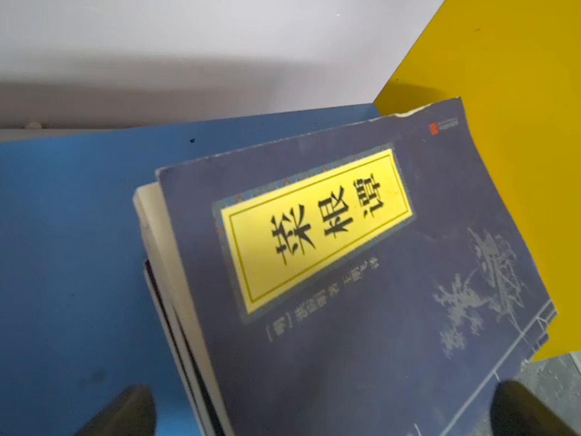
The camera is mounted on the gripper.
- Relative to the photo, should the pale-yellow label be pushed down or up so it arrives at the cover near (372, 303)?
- Down
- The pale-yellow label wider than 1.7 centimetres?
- Yes
